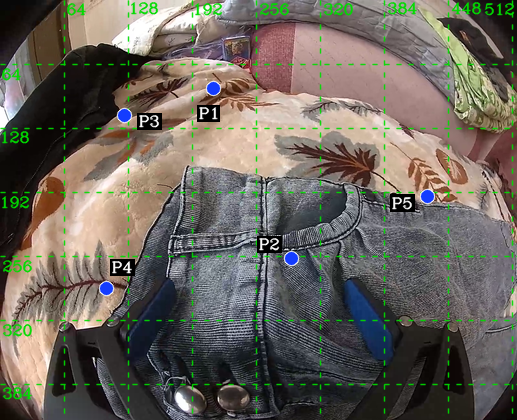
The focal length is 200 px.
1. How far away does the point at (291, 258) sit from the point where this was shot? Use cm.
11.5
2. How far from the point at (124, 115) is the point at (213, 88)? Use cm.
15.8
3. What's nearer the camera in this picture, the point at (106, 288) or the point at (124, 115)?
point at (106, 288)
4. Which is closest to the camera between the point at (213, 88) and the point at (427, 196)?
point at (427, 196)
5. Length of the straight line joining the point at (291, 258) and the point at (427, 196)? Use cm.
22.1
